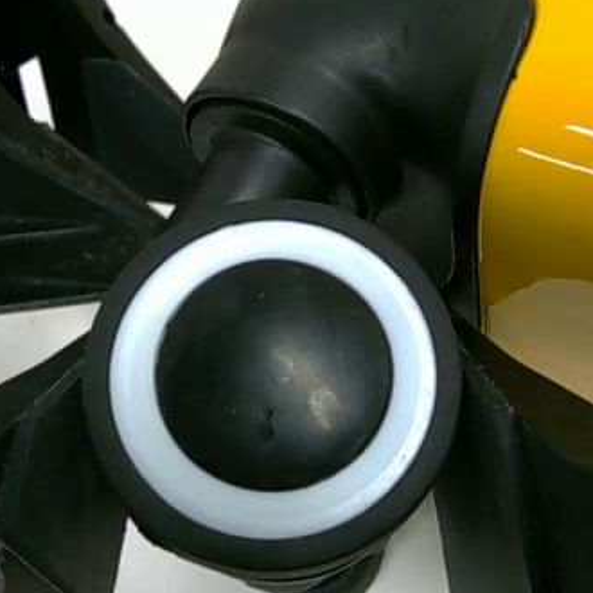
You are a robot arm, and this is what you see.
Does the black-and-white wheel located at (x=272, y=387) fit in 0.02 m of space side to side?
no
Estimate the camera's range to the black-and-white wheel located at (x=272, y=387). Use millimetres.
96 mm
